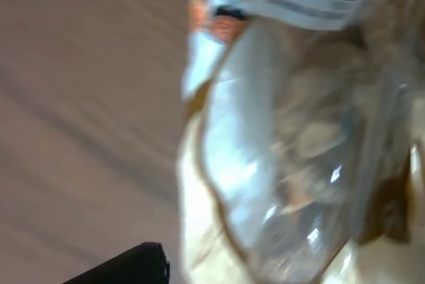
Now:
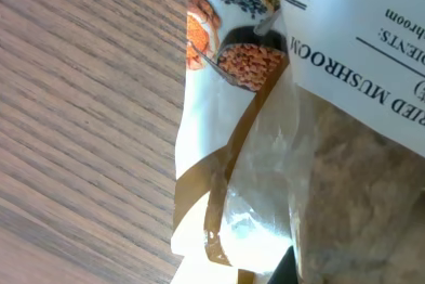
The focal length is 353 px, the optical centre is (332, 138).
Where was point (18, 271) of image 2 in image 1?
[117, 206]
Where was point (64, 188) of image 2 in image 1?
[163, 139]
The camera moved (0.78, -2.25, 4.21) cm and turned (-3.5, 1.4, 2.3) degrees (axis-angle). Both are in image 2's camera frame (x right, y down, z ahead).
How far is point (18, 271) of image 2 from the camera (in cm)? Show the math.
In image 1: (117, 206)
Lens distortion: too large to triangulate
Depth ≈ 13.1 cm
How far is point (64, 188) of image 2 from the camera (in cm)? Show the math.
In image 1: (163, 139)
Lens distortion: too large to triangulate
Depth ≈ 11.5 cm
